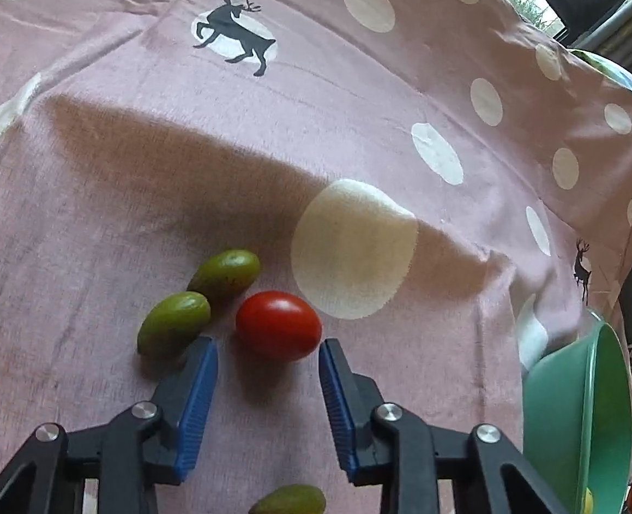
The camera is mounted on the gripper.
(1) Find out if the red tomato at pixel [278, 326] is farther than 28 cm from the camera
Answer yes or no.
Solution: No
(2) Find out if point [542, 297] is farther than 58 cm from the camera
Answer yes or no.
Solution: No
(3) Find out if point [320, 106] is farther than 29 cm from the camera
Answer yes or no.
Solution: No
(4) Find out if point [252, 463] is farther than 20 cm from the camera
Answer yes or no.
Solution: No
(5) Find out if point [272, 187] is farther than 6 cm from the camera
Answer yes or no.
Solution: Yes
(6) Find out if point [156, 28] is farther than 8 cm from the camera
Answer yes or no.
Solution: Yes
